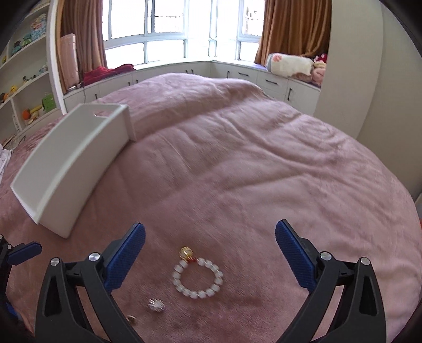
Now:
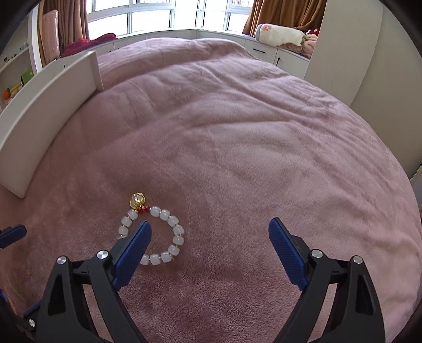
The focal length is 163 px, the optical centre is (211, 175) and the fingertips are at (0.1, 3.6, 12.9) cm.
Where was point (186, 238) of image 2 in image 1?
[224, 279]
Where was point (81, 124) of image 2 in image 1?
[123, 179]
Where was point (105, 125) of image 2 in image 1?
[148, 185]
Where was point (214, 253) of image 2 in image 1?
[243, 288]
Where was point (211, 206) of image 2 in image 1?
[241, 257]
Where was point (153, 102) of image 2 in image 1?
[187, 162]
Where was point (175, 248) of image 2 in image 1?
[216, 286]
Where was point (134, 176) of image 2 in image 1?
[182, 235]
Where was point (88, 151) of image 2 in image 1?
[136, 208]
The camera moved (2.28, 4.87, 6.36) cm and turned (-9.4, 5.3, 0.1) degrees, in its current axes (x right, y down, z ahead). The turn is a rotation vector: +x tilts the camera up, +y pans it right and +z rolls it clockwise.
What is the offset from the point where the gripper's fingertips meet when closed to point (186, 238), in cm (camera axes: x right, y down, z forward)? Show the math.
Same point in image 1: (224, 279)
Lens distortion: too large to triangulate
Depth ~ 14.2 cm
Right of the camera ~ -2.3 cm
Down from the camera ~ 5.9 cm
Offset = (right, down, depth) - fingertips = (-2.3, 5.9, 14.2) - (0.1, 3.6, 12.9) = (-2.4, 2.3, 1.3) cm
Between the fingers? no
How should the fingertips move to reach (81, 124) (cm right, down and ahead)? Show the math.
Same point in image 1: (123, 179)
Lens distortion: too large to triangulate
Depth ~ 19.7 cm
Right of the camera ~ -21.7 cm
Down from the camera ~ -8.5 cm
Offset = (right, down, depth) - fingertips = (-21.7, -8.5, 19.7) - (0.1, 3.6, 12.9) = (-21.8, -12.1, 6.8) cm
Between the fingers? no
